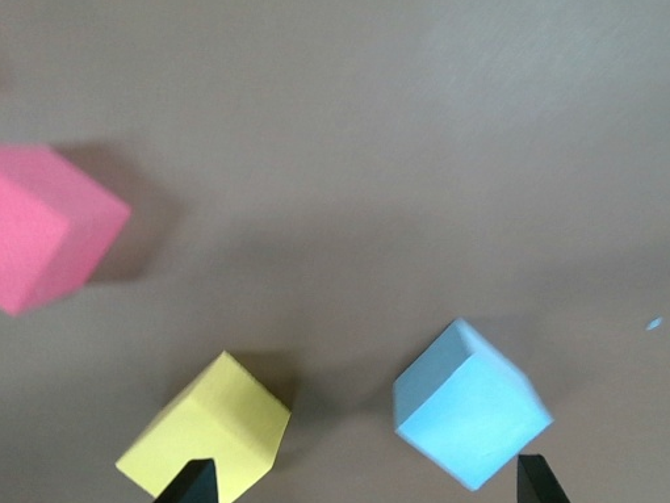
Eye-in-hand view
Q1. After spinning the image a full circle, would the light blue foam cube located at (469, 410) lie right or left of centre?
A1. right

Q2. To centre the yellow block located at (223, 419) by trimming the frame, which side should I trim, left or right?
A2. right

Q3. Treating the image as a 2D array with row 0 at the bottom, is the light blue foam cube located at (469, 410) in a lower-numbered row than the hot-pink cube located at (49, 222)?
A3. yes

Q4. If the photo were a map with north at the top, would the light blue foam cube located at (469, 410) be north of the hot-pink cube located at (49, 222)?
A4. no

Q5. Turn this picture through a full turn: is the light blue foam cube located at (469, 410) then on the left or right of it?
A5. right

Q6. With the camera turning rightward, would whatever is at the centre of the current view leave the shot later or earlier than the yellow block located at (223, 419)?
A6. later

